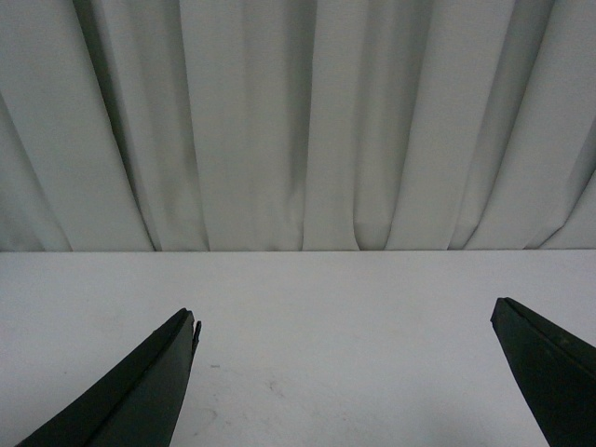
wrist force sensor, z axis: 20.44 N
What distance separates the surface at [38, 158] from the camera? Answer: 46.1 centimetres.
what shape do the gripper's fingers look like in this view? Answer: they look like dark wedges that narrow toward their tips.
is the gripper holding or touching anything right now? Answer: no, nothing at all
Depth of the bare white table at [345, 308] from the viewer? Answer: 46.9 centimetres.
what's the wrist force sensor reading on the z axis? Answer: it's reading 20.44 N on the z axis.
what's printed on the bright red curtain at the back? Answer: the curtain is pale grey, not red
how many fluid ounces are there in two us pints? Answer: two us pints is 32 us fluid ounces.
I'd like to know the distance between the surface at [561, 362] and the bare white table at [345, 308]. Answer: 40.0 centimetres.
